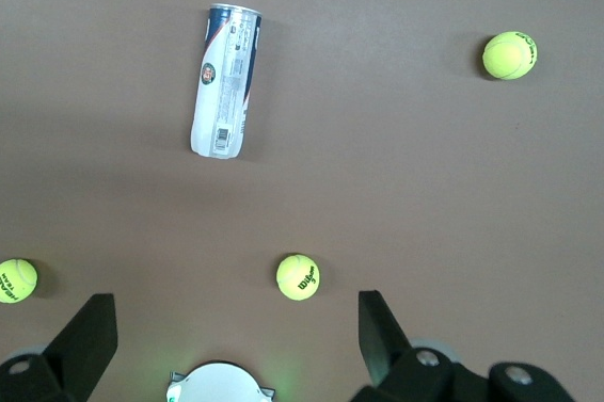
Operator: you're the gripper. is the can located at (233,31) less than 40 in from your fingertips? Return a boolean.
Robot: true
